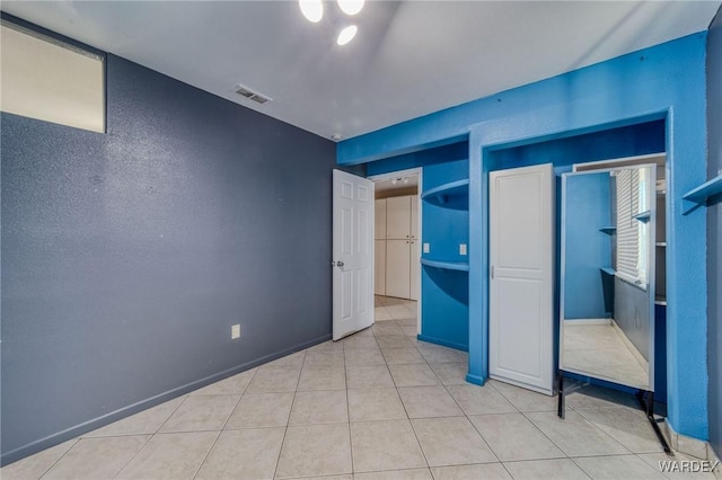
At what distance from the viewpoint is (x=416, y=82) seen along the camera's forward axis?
6.93 ft

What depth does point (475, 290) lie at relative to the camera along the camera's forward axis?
2381 mm

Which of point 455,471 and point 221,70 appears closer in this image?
point 455,471

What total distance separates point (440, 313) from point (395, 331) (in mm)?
734

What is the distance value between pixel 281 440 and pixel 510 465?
129 centimetres

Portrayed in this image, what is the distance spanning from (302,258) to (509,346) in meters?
2.13

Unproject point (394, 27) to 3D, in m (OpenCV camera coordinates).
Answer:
(0.19, -1.19, 1.57)

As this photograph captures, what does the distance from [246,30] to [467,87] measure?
158 cm

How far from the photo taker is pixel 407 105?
2477 mm

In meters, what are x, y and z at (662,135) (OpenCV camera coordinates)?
(2.21, -0.76, 2.05)

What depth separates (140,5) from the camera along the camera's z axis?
4.76 ft

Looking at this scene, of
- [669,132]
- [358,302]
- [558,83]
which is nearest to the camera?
[669,132]

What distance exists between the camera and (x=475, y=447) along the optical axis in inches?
64.0

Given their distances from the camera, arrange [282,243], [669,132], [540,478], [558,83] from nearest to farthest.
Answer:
[540,478], [669,132], [558,83], [282,243]

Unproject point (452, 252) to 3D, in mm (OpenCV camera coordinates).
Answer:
(1045, 148, 3193)

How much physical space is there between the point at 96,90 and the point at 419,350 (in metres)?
3.43

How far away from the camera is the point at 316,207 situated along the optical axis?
3254mm

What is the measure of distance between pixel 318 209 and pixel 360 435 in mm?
2259

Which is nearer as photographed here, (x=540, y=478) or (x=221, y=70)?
(x=540, y=478)

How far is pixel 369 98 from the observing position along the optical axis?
2.36 m

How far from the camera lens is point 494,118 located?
89.2 inches

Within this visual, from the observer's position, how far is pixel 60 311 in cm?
167

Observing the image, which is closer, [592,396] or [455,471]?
[455,471]
